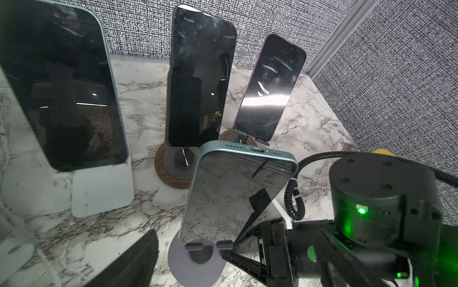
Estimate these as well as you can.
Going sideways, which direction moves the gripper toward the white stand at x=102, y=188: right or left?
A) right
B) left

B

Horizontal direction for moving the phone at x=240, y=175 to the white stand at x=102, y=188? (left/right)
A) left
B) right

A

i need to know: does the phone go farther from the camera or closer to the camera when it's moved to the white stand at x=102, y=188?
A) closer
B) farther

B

